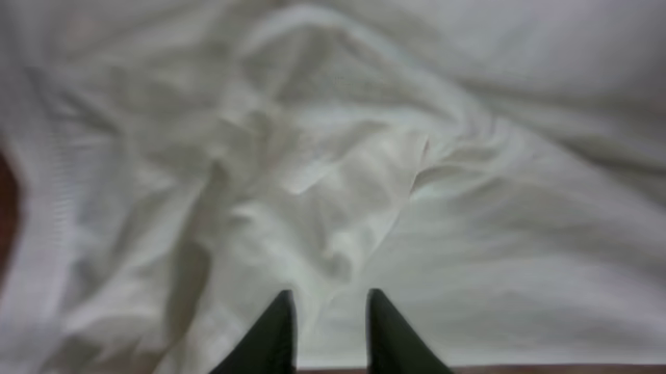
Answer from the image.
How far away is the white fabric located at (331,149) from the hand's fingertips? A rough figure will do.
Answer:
It measures 4 in.
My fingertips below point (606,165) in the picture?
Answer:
Yes.
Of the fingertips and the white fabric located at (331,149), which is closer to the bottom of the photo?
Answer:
The fingertips are nearer the bottom of the photo than the white fabric located at (331,149).
